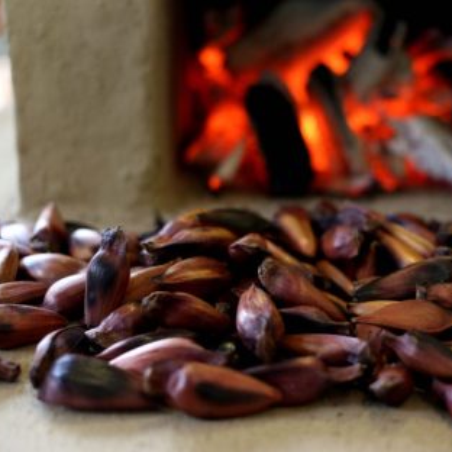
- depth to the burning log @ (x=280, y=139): 133 centimetres
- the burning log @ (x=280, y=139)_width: 4 centimetres
